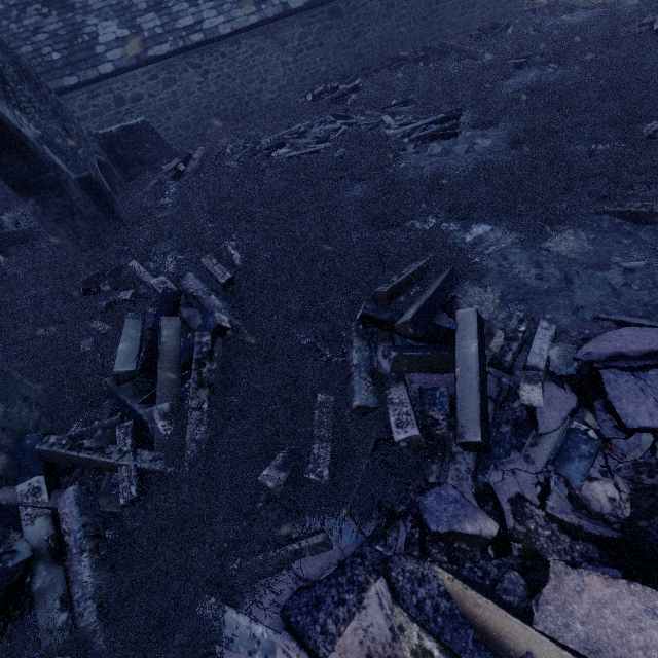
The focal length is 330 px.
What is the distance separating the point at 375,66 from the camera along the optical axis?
44.2 ft

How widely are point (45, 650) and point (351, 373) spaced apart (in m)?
2.64

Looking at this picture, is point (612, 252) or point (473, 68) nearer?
point (612, 252)

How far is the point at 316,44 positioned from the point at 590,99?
35.2 feet

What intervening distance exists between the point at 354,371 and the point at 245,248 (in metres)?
3.43

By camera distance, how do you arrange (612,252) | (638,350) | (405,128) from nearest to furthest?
(638,350), (612,252), (405,128)

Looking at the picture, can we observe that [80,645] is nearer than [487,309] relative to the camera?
Yes

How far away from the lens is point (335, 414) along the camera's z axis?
2.68m

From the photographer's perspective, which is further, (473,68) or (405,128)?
(473,68)

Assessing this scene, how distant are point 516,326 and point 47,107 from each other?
9.89 meters

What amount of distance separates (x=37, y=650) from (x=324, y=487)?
2313mm

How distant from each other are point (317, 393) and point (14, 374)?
127 inches

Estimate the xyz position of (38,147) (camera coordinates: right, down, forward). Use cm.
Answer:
(-520, -325, 589)

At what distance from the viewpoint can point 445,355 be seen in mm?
2912

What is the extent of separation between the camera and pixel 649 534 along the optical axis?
185 cm

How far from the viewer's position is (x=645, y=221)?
386 cm

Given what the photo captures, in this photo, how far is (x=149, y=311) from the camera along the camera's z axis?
4.55 m

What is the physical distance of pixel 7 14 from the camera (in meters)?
10.2

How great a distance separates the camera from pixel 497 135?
6.56 m

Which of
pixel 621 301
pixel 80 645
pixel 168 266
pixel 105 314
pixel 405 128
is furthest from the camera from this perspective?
pixel 405 128

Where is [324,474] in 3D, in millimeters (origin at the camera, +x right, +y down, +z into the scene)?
(-34, 1066, 2410)

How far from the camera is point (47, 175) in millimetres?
5969

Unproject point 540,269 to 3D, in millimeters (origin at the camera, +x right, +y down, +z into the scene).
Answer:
(2447, -685, 3811)
